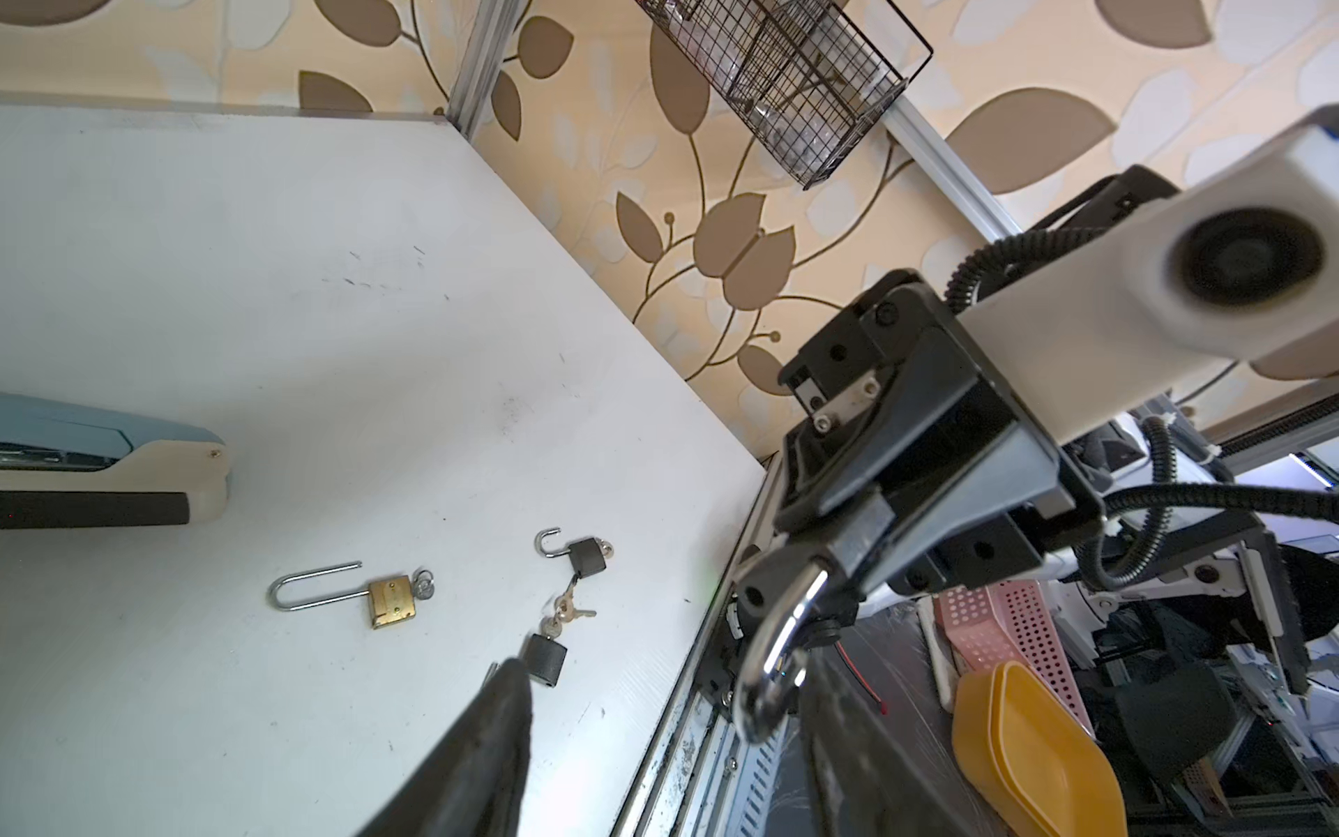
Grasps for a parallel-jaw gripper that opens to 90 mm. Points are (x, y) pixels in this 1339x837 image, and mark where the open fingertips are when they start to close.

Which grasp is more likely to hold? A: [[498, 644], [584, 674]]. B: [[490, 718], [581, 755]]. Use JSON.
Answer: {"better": "A", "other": "misses"}

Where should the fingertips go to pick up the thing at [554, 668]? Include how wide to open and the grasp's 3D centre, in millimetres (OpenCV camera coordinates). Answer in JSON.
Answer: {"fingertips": [[510, 679], [584, 645]], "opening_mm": 68, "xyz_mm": [-98, 187, 384]}

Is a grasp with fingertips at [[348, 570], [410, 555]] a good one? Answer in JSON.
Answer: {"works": false, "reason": "misses"}

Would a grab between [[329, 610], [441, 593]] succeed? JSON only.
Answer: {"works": true}

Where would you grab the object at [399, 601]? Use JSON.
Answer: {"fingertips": [[351, 614], [423, 594]]}

